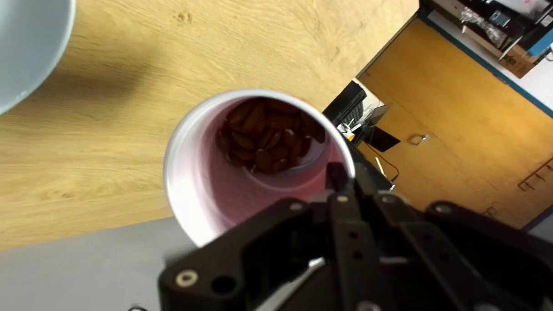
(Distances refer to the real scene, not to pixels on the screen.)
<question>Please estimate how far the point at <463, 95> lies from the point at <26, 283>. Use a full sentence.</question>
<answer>In the real scene, the point at <463, 95> and the point at <26, 283> are separated by 2.56 metres, point to point.</answer>
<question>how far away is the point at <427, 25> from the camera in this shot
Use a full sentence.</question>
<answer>The point at <427, 25> is at a depth of 2.42 metres.</answer>
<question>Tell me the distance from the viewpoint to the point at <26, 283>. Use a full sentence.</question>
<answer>Along the camera's viewing axis, the point at <26, 283> is 0.60 metres out.</answer>
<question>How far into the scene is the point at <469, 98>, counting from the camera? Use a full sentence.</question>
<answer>Seen from the camera, the point at <469, 98> lies at a depth of 2.32 metres.</answer>
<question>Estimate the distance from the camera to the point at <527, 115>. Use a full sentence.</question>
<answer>The point at <527, 115> sits 2.20 metres from the camera.</answer>
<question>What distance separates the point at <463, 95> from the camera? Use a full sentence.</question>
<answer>The distance between the camera and the point at <463, 95> comes out to 2.33 metres.</answer>
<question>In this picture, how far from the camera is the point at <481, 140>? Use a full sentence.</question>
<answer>The estimated depth of the point at <481, 140> from the camera is 2.30 metres.</answer>
